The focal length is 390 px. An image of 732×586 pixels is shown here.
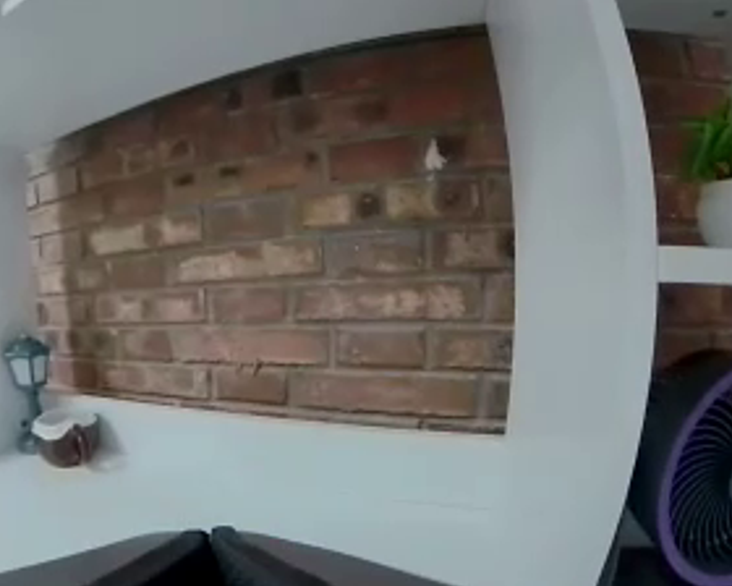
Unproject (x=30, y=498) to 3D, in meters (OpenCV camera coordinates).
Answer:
(-0.401, 0.265, 0.334)

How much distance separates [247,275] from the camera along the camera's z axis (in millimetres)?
548

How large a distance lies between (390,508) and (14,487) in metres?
0.492

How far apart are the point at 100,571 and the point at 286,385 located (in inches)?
19.76

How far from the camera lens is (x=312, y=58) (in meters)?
0.521

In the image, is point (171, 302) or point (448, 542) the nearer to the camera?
point (448, 542)

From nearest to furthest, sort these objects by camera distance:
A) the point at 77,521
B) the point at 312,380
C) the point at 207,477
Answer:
the point at 77,521 → the point at 207,477 → the point at 312,380

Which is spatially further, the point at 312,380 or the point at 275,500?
the point at 312,380

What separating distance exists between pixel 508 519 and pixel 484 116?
0.450 meters

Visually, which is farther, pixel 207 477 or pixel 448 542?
pixel 207 477

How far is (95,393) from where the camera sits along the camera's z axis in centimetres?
59.5

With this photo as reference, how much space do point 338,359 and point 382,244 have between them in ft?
0.530

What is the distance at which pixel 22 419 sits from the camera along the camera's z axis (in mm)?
471

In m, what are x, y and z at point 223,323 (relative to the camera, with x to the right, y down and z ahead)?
(-0.205, 0.043, 0.556)

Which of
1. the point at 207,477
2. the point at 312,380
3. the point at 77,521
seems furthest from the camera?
the point at 312,380

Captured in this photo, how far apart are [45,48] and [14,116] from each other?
19.0cm

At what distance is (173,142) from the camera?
54.8 centimetres

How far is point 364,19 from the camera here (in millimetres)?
398

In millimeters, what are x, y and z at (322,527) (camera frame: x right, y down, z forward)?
(-31, 245, 384)

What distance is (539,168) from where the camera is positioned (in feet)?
1.066

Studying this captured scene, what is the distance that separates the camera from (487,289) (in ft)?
1.705

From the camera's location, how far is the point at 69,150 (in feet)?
1.866

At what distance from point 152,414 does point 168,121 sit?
1.499ft
